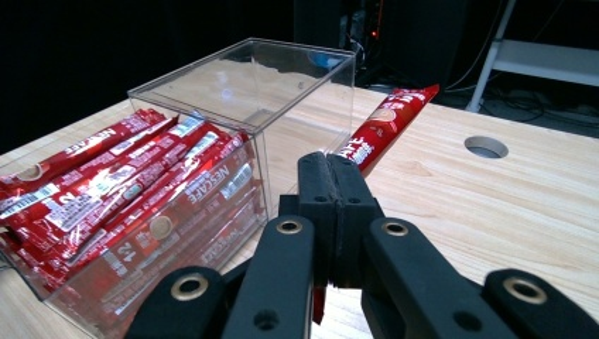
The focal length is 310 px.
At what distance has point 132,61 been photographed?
3.614 ft

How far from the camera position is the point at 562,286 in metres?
0.239

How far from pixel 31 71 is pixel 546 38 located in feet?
7.287

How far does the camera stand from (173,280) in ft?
0.190

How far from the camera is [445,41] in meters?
1.426

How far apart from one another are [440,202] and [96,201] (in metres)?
0.295

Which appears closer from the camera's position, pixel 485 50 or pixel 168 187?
pixel 168 187

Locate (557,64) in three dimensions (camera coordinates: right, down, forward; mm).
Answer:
(1211, -492, 1429)

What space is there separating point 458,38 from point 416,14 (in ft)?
0.991

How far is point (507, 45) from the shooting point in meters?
1.616

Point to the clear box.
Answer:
(311, 64)

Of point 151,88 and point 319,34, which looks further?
point 319,34

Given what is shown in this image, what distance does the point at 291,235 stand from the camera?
69mm

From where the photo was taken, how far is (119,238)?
0.558 ft

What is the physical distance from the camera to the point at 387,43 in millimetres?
1816

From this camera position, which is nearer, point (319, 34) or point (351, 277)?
point (351, 277)

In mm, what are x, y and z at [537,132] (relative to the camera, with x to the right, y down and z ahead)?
(316, -49, 403)

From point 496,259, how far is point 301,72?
0.947 ft
